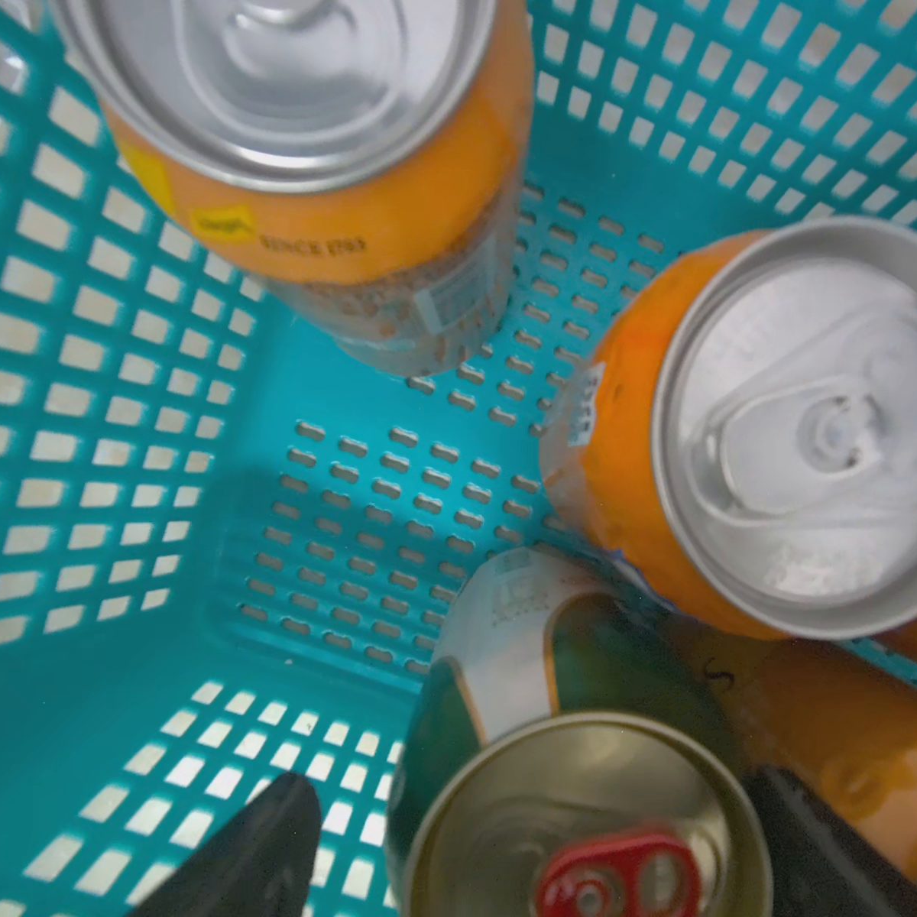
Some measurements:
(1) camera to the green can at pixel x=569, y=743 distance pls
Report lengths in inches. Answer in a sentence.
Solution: Along the camera's viewing axis, the green can at pixel x=569, y=743 is 3.1 in out.
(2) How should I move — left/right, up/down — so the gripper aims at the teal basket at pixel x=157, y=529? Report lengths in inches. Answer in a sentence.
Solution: Lining the jaws up with the teal basket requires a translation of 4.6 in to the left and 0.3 in up.
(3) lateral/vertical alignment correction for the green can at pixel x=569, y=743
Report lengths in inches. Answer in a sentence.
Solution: For the TCP to aim directly at the green can at pixel x=569, y=743, the required in-plane correction is 0.2 in to the right and 0.8 in up.
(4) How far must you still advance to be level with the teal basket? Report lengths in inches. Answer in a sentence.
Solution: The approach-axis offset between the TCP and the teal basket is 2.8 in.
